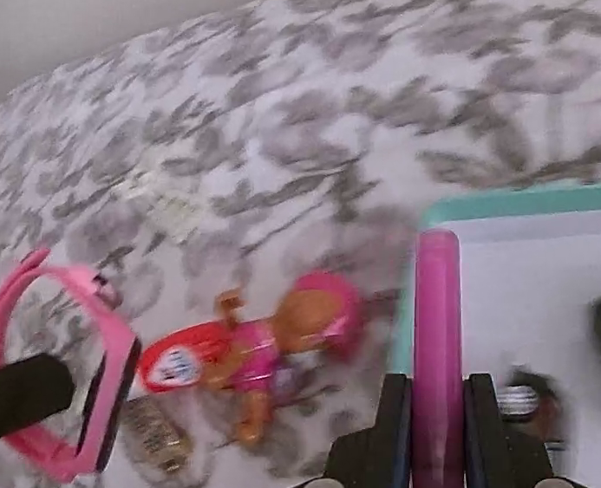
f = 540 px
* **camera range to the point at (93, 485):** 26.0 cm.
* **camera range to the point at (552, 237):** 21.1 cm.
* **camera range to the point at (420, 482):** 10.4 cm.
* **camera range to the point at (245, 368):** 21.9 cm.
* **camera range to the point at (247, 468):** 22.4 cm.
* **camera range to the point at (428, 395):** 10.8 cm.
